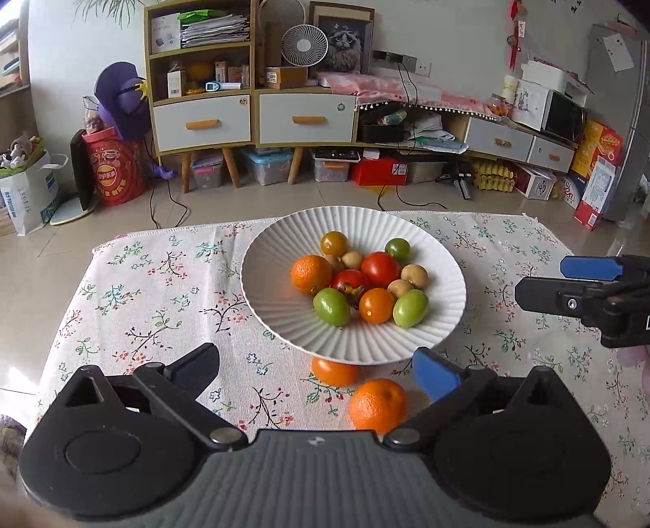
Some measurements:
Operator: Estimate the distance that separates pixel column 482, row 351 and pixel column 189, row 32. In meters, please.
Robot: The distance is about 1.155 m.
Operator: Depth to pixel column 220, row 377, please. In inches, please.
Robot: Around 9.0 in.
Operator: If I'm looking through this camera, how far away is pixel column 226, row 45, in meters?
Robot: Roughly 0.761 m from the viewpoint.
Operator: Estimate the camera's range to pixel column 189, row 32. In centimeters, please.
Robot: The depth is 69.4 cm.
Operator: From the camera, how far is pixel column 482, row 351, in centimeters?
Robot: Roughly 25.8 cm.
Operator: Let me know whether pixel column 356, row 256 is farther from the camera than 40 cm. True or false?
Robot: false
